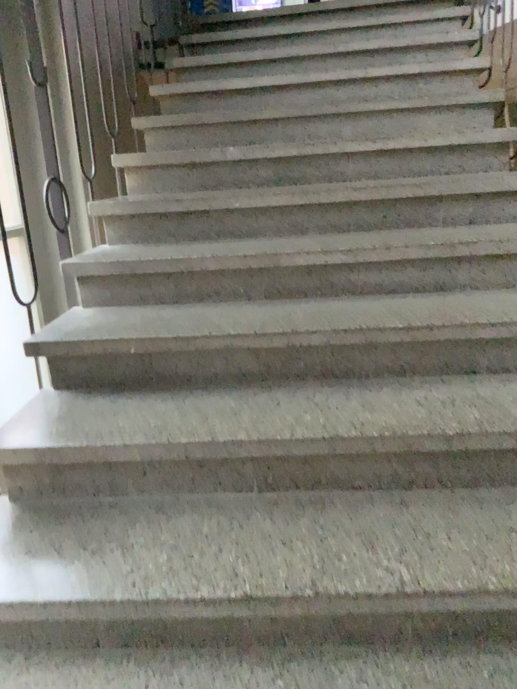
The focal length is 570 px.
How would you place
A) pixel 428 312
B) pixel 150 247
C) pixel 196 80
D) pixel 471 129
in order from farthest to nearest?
pixel 196 80, pixel 471 129, pixel 150 247, pixel 428 312

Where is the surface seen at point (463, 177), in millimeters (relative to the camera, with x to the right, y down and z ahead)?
(712, -552, 1991)

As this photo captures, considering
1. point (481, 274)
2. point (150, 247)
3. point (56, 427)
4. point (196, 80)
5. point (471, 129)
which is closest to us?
point (56, 427)

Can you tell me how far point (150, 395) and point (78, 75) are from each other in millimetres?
2043

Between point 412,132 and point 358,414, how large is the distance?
1.45 metres

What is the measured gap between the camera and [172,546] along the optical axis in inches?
47.6

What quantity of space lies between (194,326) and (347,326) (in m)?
0.43

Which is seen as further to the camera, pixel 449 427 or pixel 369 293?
pixel 369 293

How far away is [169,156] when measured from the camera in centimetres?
237

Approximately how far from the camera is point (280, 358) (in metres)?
1.58

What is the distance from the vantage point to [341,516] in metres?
1.28

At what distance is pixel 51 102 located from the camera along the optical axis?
6.06ft

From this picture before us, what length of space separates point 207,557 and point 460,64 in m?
2.44

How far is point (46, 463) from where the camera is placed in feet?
4.59

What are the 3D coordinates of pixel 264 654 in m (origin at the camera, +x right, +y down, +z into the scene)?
(0.01, 0.62, 1.12)

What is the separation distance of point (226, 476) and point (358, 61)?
7.47ft

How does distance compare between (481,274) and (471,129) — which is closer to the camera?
(481,274)

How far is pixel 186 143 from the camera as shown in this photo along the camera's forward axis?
2537 millimetres

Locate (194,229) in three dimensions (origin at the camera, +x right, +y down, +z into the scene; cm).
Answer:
(-23, -40, 213)

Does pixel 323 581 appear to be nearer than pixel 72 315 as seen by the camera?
Yes

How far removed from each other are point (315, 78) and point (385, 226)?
3.60 ft

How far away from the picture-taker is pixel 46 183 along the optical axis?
1907 mm

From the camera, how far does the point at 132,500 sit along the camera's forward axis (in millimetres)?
1369
